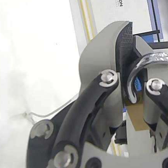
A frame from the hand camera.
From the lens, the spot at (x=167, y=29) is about 9049 millimetres away.
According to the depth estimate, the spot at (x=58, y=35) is 515 millimetres from the camera.
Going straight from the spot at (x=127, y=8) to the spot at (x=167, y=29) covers 7468 millimetres.
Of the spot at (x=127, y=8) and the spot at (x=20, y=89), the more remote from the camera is the spot at (x=127, y=8).
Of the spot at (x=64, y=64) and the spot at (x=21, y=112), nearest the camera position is the spot at (x=21, y=112).
